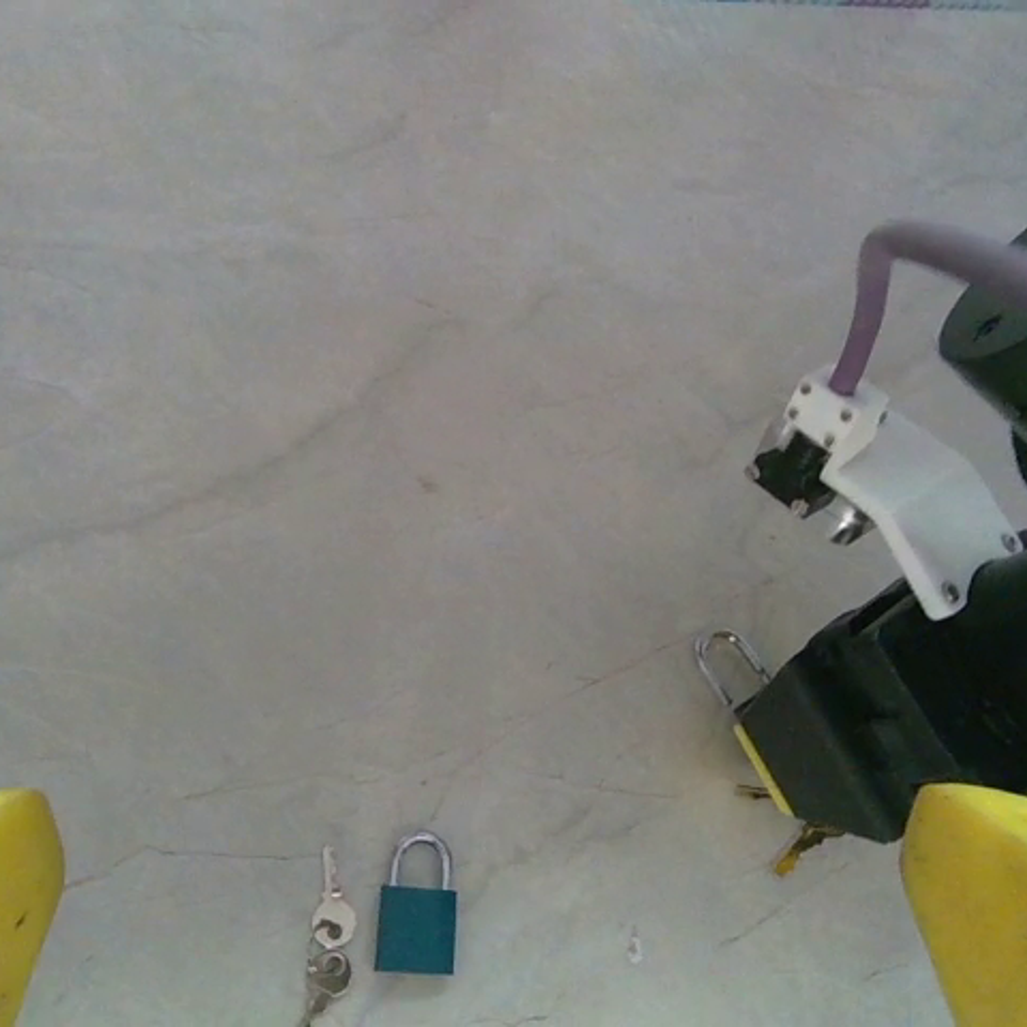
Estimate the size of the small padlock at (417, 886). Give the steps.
Real size ≈ 4.2 cm
Endpoints: (414, 971), (420, 832)
Size in pixels = √((420 − 414)² + (971 − 832)²) = 139 px
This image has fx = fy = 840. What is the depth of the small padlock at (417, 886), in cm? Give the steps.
Depth = focal length × real size / size in pixels = 840 × 4.2 / 139 = 25.4 cm
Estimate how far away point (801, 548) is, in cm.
37.2
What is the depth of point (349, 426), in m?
0.357
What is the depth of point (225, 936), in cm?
25.8
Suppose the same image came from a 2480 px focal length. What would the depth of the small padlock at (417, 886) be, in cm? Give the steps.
Depth = focal length × real size / size in pixels = 2480 × 4.2 / 139 = 74.9 cm
